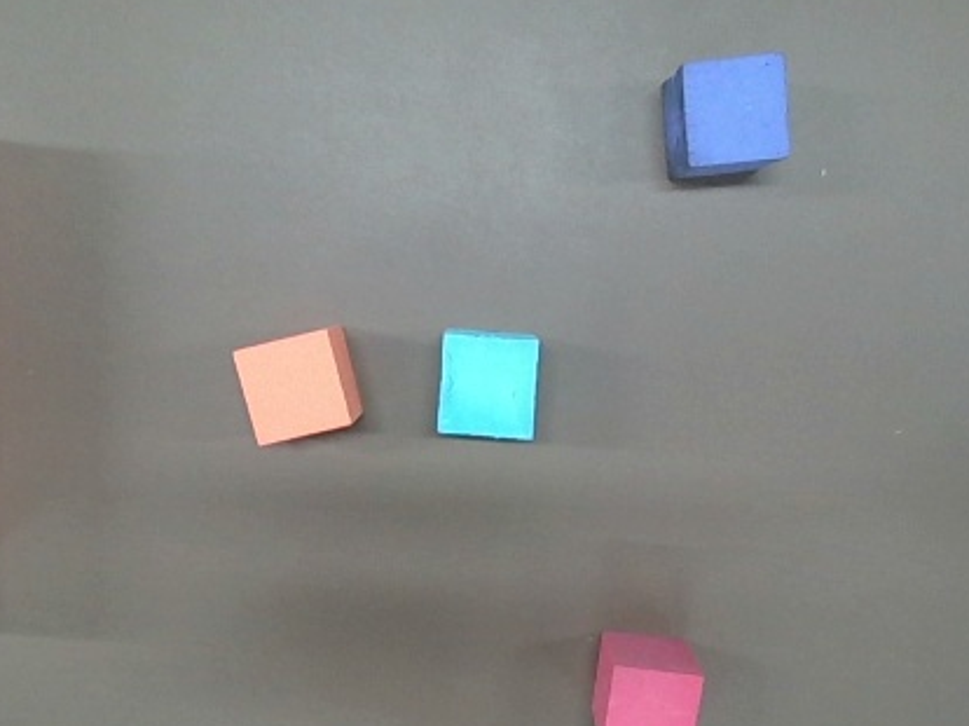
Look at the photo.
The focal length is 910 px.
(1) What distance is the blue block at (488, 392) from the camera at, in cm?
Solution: 54.5
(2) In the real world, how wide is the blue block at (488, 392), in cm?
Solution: 5.7
